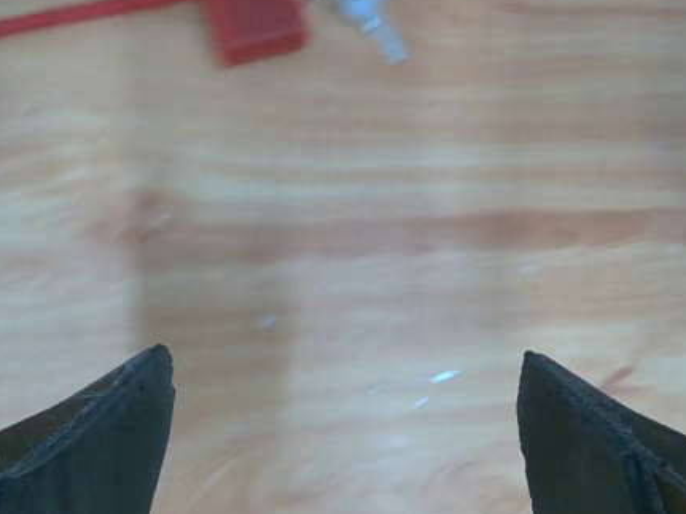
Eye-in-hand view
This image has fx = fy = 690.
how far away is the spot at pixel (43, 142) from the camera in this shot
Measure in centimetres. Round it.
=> about 23 cm
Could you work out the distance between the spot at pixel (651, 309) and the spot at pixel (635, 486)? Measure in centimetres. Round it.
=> about 22 cm
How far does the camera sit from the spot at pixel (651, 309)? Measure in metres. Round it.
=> about 0.28 m
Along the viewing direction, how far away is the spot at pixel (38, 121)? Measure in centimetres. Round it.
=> about 23 cm
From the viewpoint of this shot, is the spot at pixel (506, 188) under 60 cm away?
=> yes
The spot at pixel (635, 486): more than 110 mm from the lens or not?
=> no
